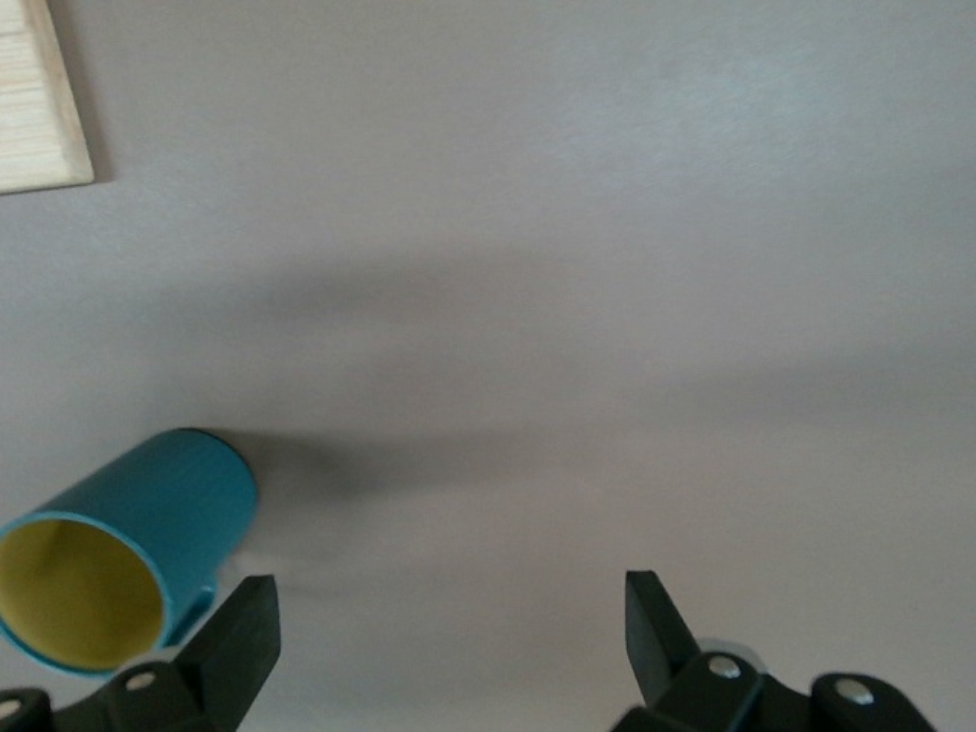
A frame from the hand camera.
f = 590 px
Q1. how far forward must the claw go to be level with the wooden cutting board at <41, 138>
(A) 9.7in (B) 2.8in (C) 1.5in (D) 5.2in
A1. D

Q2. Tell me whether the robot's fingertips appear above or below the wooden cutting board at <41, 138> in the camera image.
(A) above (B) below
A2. B

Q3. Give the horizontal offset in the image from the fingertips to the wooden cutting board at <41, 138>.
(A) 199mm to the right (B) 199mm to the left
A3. B

